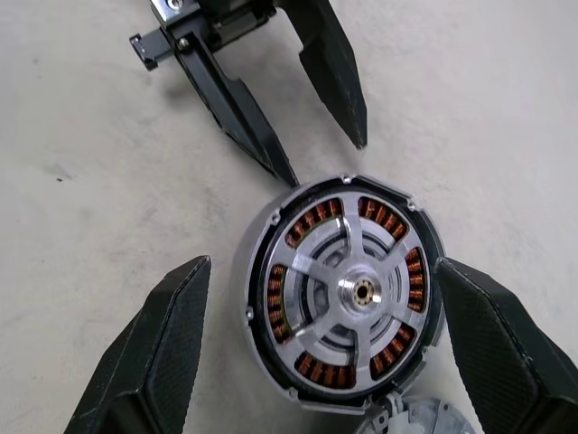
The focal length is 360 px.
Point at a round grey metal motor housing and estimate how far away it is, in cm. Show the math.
Pixel: (341, 314)
Edge pixels: (313, 183), (376, 399)
Size in the image = sqrt((376 - 313)**2 + (399 - 183)**2) = 225 px
Actual size ~ 8.2 cm
Depth = focal length * actual size / size in the image = 360 * 8.2 / 225 = 13.1 cm
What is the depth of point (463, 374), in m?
0.087
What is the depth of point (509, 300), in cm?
7.6
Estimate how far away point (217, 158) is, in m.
0.170
